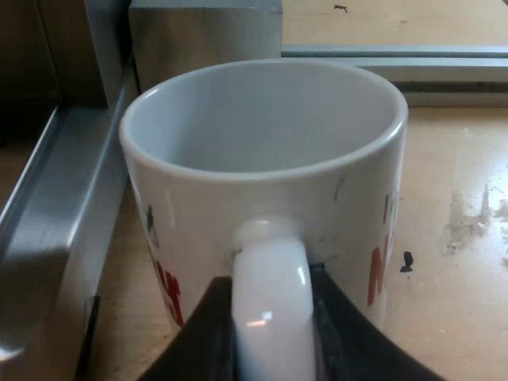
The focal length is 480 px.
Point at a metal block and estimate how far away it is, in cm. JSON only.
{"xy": [206, 32], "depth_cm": 24.8}
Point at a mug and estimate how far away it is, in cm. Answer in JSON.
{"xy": [262, 159], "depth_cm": 19.1}
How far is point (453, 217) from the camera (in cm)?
25.1
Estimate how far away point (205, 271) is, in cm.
12.6
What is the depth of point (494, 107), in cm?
32.8
